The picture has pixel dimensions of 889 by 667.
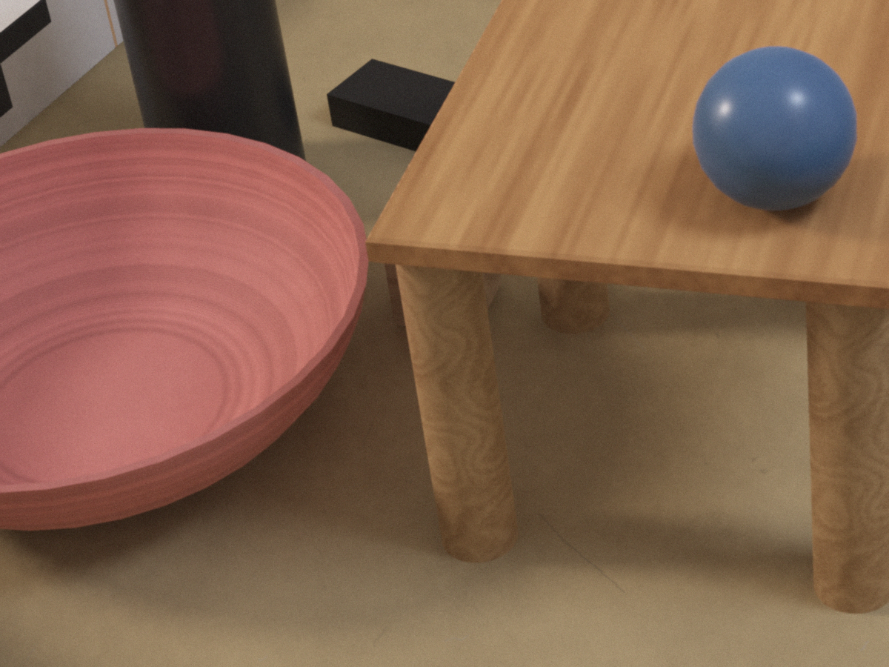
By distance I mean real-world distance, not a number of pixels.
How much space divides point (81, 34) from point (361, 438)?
0.265 metres

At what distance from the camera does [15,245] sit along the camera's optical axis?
73.9cm

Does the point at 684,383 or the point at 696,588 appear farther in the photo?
the point at 684,383

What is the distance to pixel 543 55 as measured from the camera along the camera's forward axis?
621 mm

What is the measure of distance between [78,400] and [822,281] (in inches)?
10.70

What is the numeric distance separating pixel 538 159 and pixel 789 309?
0.496 feet

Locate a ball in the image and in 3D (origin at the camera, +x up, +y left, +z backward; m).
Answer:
(775, 128), at (0.048, -0.078, -0.522)

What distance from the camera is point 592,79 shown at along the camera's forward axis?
60.8 centimetres

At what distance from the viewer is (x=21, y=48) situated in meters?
0.832

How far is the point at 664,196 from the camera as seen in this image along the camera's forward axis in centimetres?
55.9

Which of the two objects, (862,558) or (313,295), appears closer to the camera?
(862,558)

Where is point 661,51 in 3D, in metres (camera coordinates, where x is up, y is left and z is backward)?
(0.078, -0.060, -0.615)

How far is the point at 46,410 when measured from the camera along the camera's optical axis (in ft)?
2.292

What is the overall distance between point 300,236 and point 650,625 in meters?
0.188

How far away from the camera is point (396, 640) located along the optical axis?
60.6 centimetres

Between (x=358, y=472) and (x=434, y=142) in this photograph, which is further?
(x=358, y=472)

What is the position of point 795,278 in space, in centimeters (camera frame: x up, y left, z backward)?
(1.3, -8.3, -52.7)

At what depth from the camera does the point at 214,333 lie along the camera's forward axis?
719 mm
